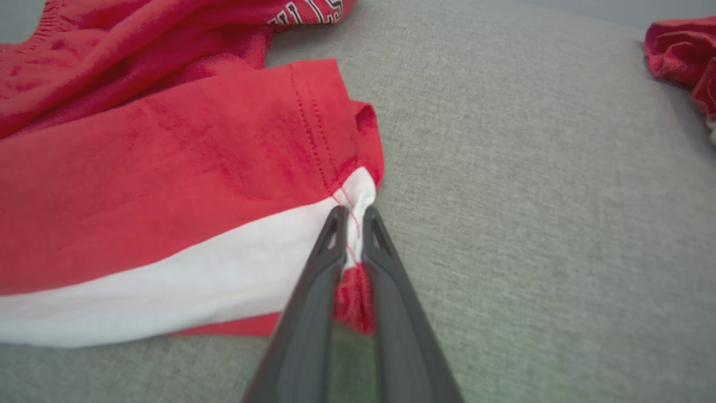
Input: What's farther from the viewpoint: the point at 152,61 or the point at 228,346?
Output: point at 152,61
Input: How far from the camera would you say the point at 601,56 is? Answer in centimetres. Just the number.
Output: 17.8
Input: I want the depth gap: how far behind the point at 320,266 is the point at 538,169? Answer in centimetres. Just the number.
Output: 4.3
